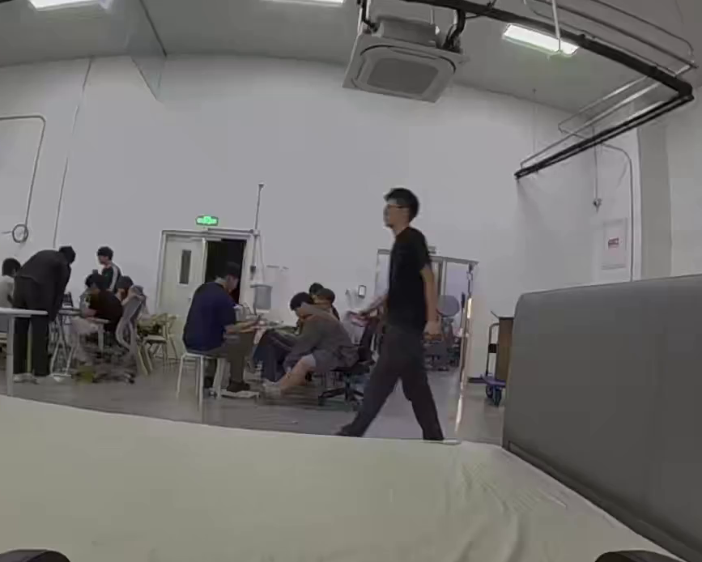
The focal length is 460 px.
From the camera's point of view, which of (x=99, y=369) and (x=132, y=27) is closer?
(x=99, y=369)

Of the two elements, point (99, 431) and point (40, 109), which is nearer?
point (99, 431)

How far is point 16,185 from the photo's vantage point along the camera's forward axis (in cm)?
665.4

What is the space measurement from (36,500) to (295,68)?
316.54 inches

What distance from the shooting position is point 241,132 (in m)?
7.307

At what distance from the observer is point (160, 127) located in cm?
712.4

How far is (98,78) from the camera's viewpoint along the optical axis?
276.50 inches

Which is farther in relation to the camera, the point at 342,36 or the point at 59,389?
the point at 342,36

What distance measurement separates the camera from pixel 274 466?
1.042 m

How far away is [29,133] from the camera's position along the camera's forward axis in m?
6.761

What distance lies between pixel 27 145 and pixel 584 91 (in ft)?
32.445

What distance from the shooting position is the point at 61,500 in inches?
25.35

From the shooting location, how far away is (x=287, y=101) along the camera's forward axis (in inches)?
293.50

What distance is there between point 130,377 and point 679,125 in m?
9.268

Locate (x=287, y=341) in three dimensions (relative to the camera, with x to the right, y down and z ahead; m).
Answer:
(-0.624, 0.585, 4.432)

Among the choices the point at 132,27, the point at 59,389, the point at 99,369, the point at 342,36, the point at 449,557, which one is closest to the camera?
the point at 449,557

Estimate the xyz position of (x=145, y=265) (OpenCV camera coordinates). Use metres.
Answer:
(-3.276, -0.307, 6.895)

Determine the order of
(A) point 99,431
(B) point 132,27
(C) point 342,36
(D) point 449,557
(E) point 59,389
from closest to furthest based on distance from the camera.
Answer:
(D) point 449,557, (A) point 99,431, (E) point 59,389, (B) point 132,27, (C) point 342,36

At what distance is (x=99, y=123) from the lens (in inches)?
274.49

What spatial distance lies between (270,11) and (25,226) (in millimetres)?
5336

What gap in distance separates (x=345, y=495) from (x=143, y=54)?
7.402 m

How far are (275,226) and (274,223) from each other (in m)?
0.042

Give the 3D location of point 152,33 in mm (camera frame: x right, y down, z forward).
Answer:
(-3122, -4093, 6382)
